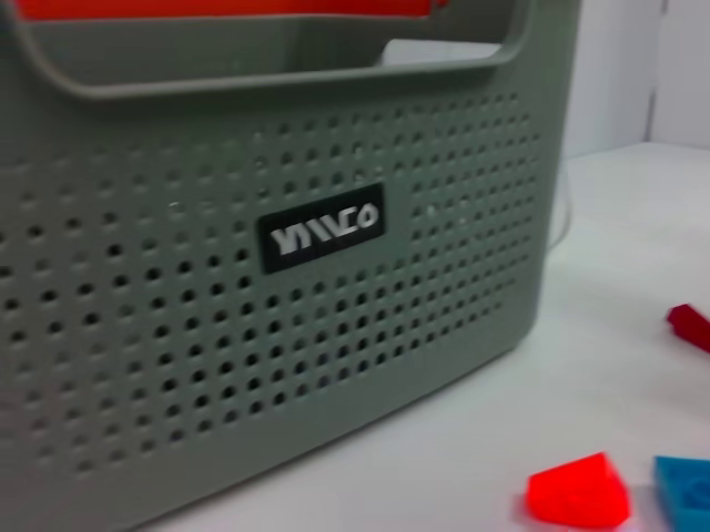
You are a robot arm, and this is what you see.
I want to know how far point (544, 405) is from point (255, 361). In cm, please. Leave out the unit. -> 15.4
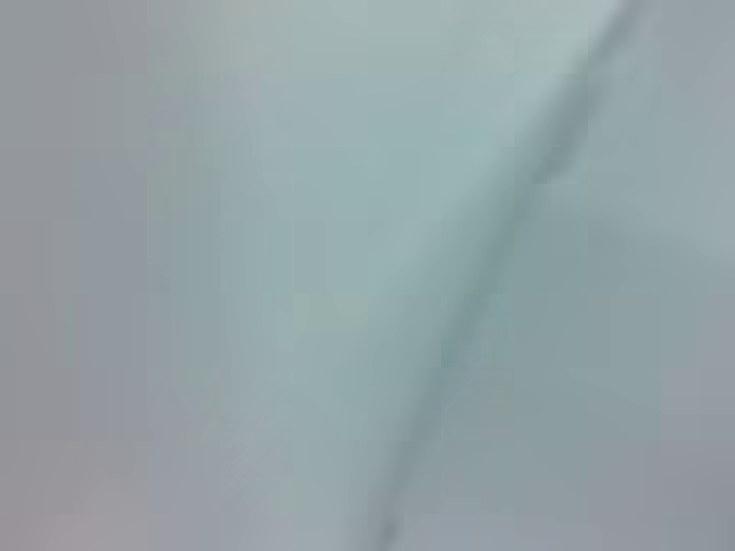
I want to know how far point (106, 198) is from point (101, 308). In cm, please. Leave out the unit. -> 6.6
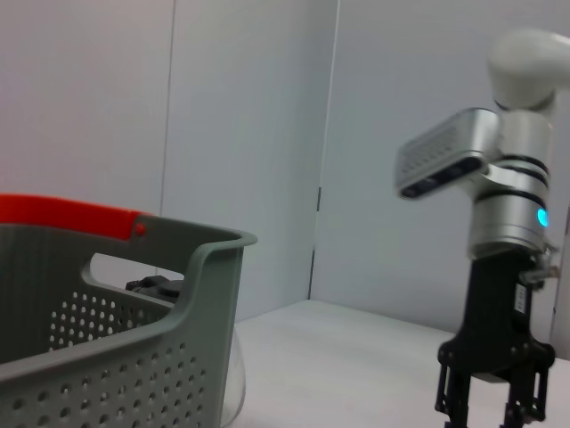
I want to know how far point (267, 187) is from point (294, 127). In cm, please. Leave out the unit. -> 11.7
